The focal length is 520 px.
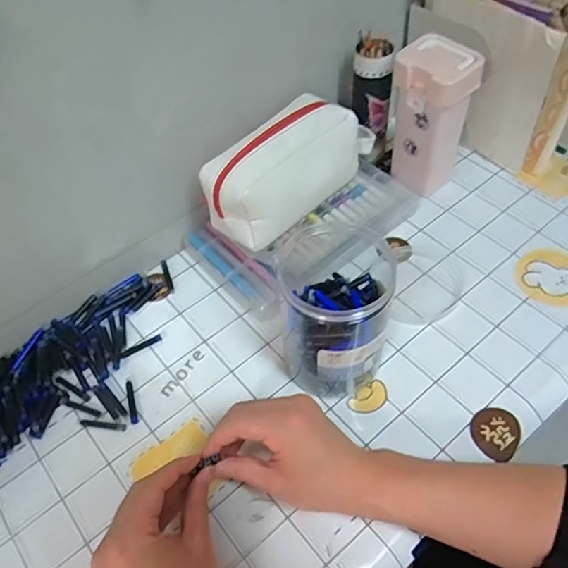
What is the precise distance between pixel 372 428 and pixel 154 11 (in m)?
0.466

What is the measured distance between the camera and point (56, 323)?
22.76 inches

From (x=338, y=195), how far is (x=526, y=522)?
0.390m

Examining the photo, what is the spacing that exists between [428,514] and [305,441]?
111 millimetres

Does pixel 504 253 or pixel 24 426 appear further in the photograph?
pixel 504 253

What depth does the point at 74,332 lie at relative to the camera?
0.569 metres

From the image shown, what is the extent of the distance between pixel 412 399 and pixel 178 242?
33.6 cm

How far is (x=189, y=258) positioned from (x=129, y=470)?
0.259 metres

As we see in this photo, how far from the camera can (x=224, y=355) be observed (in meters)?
0.554

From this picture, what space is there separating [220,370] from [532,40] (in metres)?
0.493

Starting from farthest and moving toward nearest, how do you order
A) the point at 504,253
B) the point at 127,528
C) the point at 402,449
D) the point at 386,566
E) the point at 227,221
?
the point at 504,253, the point at 227,221, the point at 402,449, the point at 386,566, the point at 127,528

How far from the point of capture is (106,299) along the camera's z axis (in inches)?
23.52

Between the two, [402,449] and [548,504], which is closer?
[548,504]

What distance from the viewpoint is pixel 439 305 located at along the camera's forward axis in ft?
1.893

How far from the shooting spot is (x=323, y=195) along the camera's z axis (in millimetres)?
588

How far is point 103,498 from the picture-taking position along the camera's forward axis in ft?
1.548

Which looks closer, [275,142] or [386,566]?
[386,566]

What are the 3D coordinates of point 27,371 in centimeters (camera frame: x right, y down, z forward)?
(-26.9, 9.1, 54.1)

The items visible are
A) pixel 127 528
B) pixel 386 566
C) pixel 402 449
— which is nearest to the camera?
pixel 127 528

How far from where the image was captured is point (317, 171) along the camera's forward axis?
57.6 centimetres

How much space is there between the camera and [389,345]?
54.9 cm

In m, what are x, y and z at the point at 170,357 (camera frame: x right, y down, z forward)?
(-0.122, 0.079, 0.557)

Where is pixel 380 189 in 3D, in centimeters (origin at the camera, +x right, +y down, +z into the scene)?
(11.5, -11.4, 62.1)
